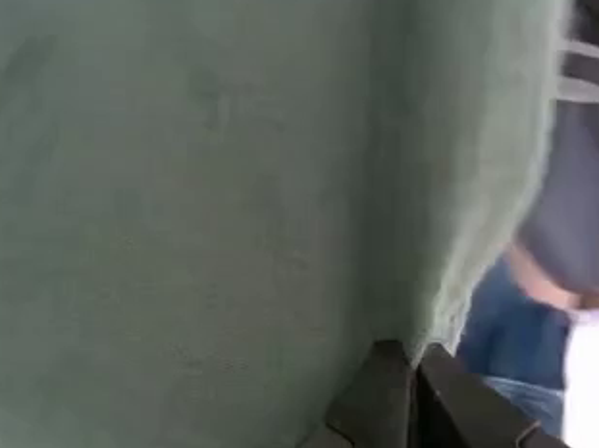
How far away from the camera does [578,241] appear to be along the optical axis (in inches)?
59.95

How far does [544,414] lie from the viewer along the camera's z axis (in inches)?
24.24

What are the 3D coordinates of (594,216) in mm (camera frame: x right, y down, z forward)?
(767, -20, 1585)

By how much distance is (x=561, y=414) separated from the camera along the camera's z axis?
60.9 centimetres

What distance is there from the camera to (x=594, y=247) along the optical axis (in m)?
1.599

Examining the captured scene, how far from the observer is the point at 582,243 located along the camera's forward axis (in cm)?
153.4

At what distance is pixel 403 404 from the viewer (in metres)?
0.078

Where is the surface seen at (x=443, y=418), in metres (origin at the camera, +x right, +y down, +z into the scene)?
(0.018, 0.024, 0.075)

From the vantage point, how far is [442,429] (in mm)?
75

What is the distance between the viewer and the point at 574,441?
0.587 meters

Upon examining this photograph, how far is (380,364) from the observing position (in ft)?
0.303
